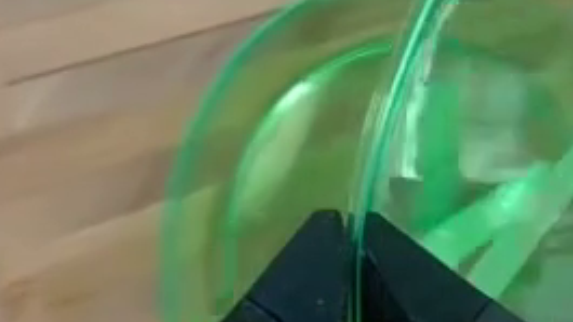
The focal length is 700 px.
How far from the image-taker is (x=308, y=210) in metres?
0.18

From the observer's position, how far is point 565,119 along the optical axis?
8.33 inches

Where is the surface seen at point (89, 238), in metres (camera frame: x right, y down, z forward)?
(-0.048, 0.019, 0.171)

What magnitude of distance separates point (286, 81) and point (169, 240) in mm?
54

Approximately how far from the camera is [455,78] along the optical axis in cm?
19.8

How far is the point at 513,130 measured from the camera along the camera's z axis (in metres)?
0.20

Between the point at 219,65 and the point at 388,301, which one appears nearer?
the point at 388,301

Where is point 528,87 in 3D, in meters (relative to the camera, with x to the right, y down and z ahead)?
(0.073, -0.022, 0.209)

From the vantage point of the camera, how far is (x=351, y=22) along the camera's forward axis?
0.20 metres

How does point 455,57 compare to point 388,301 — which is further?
point 455,57

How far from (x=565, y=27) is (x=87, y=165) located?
148mm

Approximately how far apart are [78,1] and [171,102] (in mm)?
35

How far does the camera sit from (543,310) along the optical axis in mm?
204

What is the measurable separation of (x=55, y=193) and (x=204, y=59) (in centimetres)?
5.1

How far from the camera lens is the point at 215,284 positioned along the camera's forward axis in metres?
0.18

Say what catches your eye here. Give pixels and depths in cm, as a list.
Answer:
- tilted green plate [524, 139]: 20.6 cm

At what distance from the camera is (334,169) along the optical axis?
0.620 feet

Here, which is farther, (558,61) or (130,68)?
(558,61)
